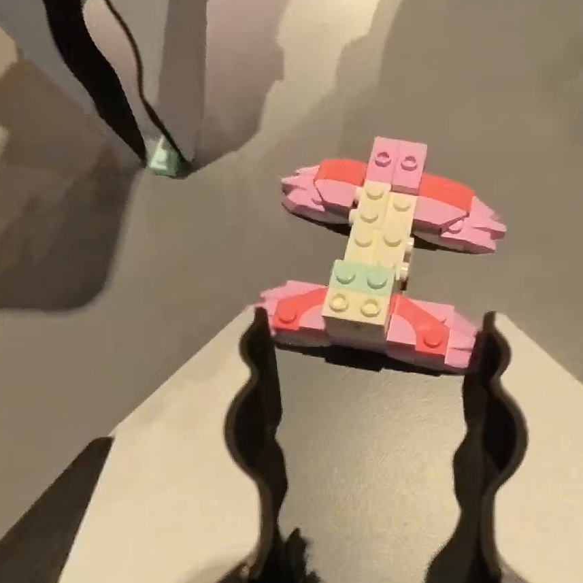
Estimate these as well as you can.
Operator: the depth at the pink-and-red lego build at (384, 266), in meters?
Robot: It's about 0.146 m away.
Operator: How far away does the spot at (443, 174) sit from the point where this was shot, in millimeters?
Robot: 181 mm or so.
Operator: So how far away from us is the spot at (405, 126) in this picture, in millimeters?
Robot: 193 mm from the camera.
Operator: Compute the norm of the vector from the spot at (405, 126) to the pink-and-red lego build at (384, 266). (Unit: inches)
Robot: I'd say 2.7 in.
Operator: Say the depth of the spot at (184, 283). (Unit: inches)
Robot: That's 7.0 in.
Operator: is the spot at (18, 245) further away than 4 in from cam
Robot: yep
